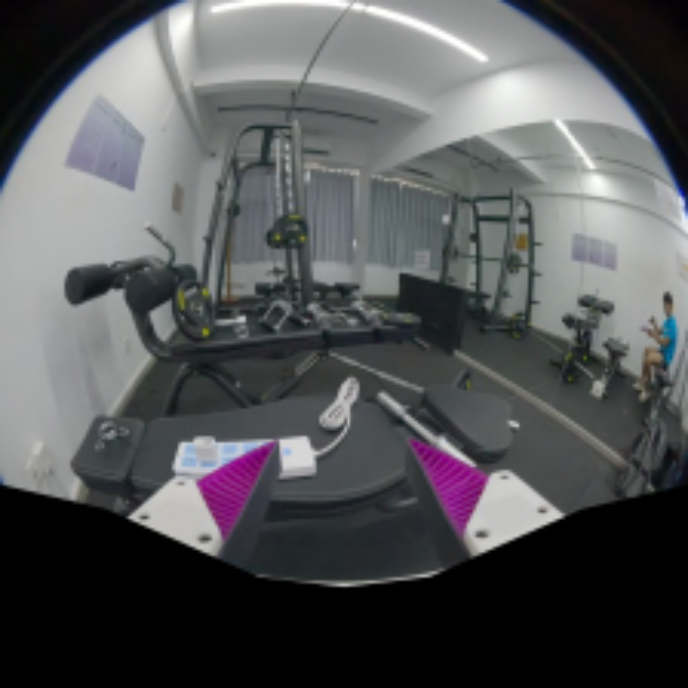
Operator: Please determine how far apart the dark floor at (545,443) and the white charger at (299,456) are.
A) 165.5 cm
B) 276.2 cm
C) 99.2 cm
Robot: A
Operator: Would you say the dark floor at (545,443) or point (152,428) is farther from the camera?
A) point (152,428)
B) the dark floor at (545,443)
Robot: B
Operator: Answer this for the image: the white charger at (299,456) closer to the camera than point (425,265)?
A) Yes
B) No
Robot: A
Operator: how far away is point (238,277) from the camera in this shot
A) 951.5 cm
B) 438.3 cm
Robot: B
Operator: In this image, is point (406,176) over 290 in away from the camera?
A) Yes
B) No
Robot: B
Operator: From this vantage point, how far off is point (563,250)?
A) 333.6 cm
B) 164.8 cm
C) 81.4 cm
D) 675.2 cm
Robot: A
